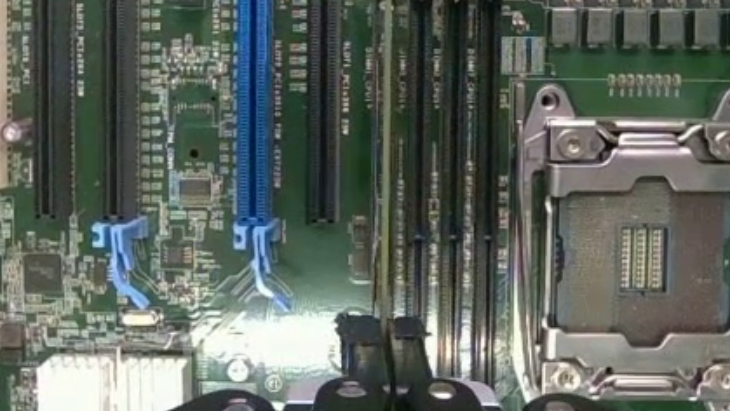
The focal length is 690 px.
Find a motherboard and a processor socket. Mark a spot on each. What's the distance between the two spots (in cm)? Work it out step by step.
Motherboard: pixel (384, 47), depth ≈ 20.4 cm
Processor socket: pixel (647, 291), depth ≈ 20.4 cm
Gap in the image plane ≈ 10.7 cm
Depth gap = 20.4 - 20.4 = 0.0 cm
Straight-line distance = √(gap in the image plane² + depth gap²) = √(10.7² + 0.0²) = 10.7 cm
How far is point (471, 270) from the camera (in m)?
0.21
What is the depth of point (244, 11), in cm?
20.0
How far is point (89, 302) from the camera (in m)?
0.21
